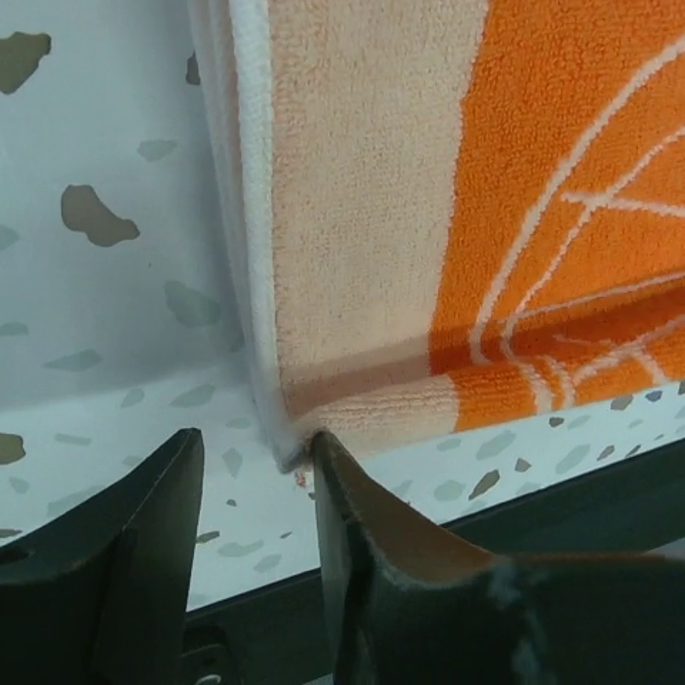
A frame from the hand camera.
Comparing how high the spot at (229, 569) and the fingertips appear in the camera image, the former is lower.
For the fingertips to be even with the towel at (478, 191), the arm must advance 4 cm.
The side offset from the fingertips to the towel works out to 5 cm right.
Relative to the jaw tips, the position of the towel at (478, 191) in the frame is higher.
